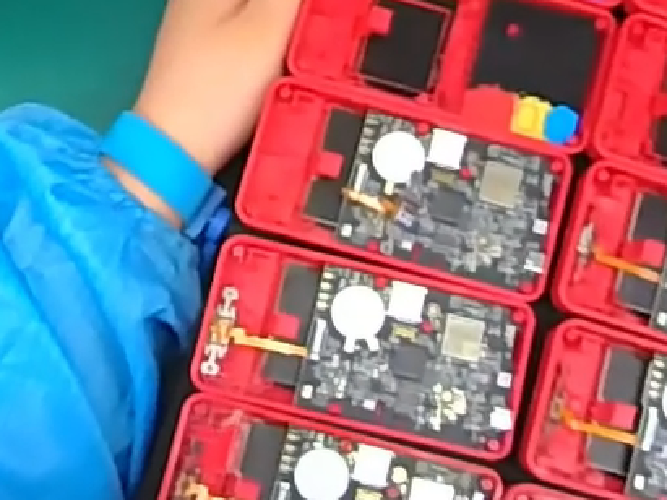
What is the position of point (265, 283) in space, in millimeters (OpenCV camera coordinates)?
(-27, 13, 360)

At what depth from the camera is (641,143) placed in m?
0.382

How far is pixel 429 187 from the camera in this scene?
36.9cm

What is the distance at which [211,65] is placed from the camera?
1.233 feet

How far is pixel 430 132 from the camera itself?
372 mm

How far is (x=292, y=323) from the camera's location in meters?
0.349

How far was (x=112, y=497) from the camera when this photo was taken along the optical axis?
0.366 meters

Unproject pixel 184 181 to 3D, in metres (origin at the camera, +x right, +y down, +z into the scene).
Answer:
(-0.060, -0.027, 0.370)

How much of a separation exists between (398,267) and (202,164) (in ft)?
0.291

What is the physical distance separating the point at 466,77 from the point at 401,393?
13.0cm

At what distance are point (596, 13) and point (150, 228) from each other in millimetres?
198

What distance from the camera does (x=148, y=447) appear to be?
1.223 feet

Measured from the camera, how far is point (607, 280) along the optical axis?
37.1 cm

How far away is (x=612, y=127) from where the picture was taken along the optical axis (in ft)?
1.244

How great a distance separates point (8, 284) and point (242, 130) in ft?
0.357

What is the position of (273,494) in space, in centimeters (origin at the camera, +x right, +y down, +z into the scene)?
(-2.2, 9.1, 34.2)

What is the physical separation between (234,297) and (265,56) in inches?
3.83

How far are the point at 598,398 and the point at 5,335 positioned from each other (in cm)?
22.6
